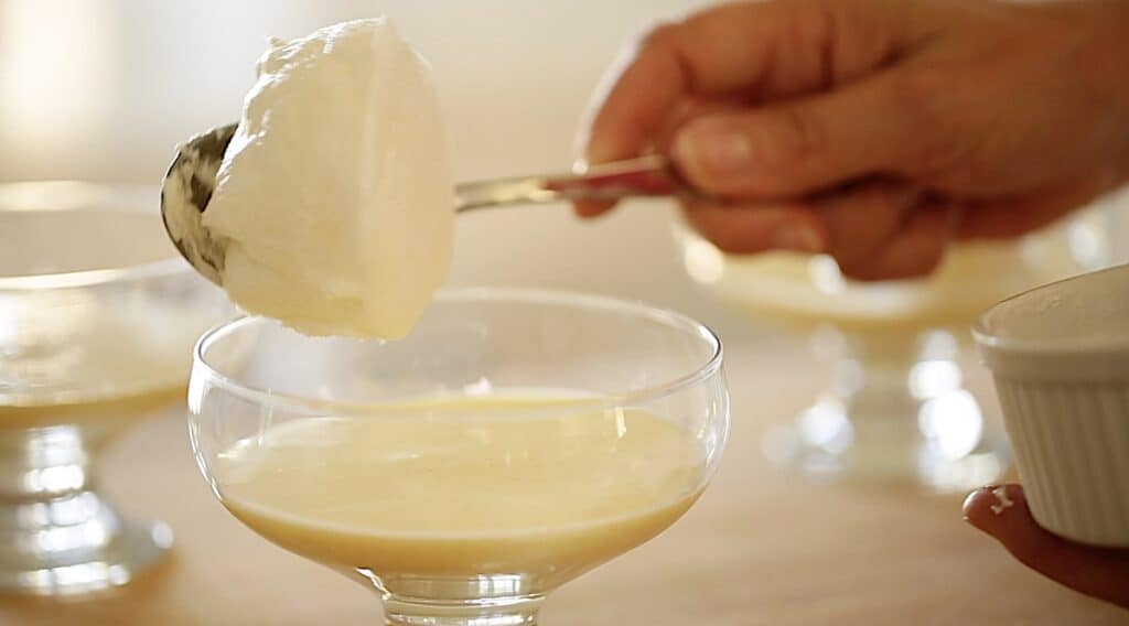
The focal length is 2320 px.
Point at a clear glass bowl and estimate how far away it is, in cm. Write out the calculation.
Pixel: (895, 351)
Edge pixels: (712, 293), (1109, 259)
Apparent span = √((1109 - 712)² + (293 - 259)²) = 398 px
Physical span ≈ 10.2 cm
Distance = focal length · physical span / apparent span = 2320 · 10.2 / 398 = 59.5 cm
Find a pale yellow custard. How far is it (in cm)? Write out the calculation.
Pixel: (465, 489)
Edge pixels: (222, 493), (702, 479)
Apparent span = √((702 - 222)² + (493 - 479)²) = 480 px
Physical span ≈ 7.8 cm
Distance = focal length · physical span / apparent span = 2320 · 7.8 / 480 = 37.7 cm
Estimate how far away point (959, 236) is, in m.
0.590
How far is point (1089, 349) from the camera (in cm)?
37.3
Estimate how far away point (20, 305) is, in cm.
47.3
